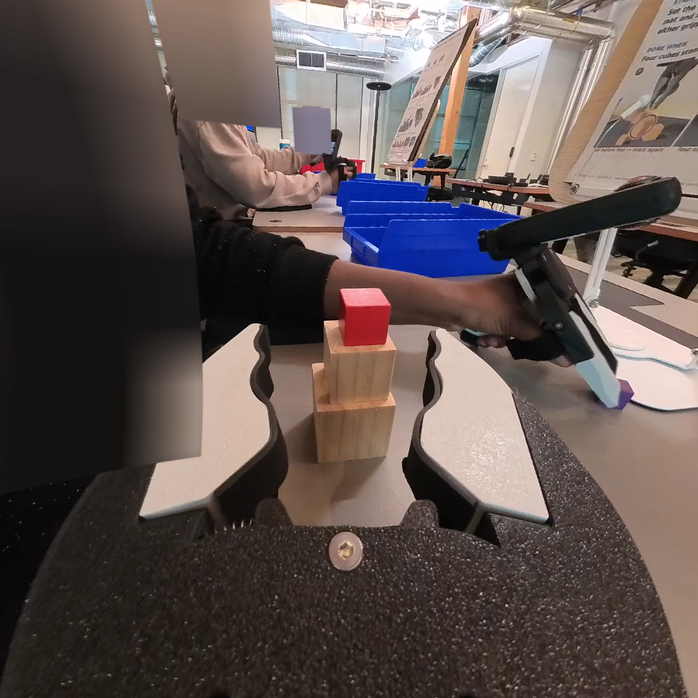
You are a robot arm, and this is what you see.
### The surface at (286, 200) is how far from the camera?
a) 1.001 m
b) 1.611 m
a) 1.001 m

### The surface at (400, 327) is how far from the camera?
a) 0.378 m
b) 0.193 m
a) 0.378 m

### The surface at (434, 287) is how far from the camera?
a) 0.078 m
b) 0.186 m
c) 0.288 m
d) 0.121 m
c) 0.288 m

